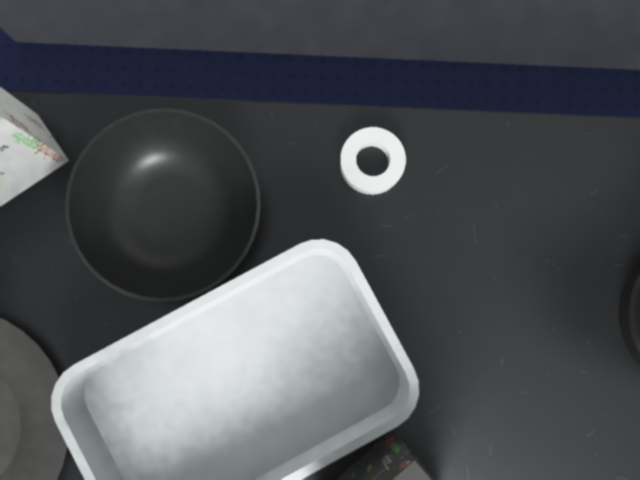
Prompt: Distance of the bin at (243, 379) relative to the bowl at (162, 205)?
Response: Roughly 7.0 in.

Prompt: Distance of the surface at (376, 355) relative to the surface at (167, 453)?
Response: Roughly 8.3 in.

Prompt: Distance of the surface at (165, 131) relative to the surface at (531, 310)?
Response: Roughly 14.8 in.

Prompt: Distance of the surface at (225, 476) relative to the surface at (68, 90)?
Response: Roughly 42.6 in.

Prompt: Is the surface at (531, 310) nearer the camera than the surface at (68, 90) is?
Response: yes

